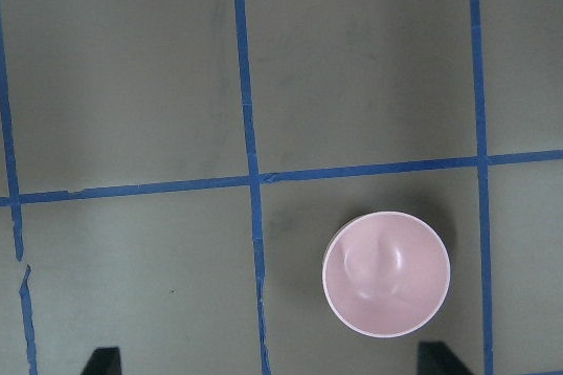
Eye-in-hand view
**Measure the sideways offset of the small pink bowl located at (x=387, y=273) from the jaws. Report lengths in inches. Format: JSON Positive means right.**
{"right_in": 5.8}

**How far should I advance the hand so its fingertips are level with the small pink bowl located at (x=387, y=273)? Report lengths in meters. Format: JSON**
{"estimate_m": 0.340}

